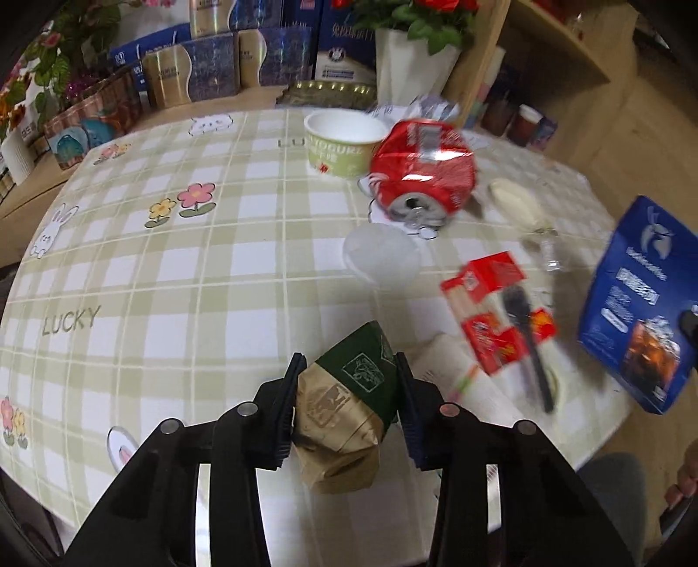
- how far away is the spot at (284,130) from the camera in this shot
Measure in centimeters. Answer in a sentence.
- From the lens, the spot at (284,130) is about 31.5 cm away.
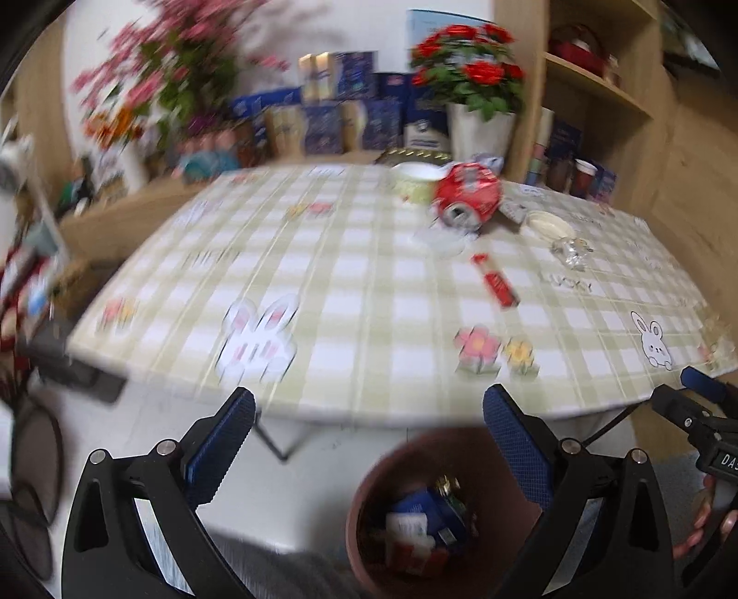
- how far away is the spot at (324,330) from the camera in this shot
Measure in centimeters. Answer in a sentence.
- From the lens, the spot at (324,330) is about 24.8 cm away.
